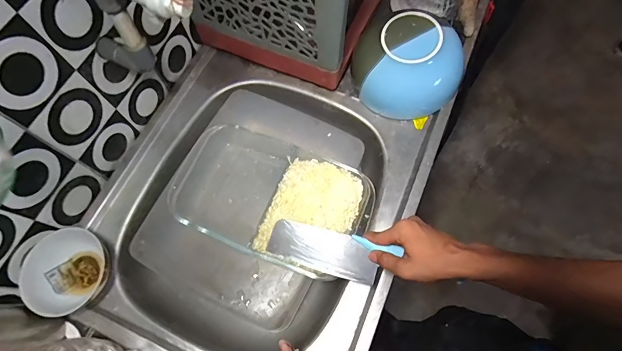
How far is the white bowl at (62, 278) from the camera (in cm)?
51.5
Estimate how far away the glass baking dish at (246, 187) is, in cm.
53.6
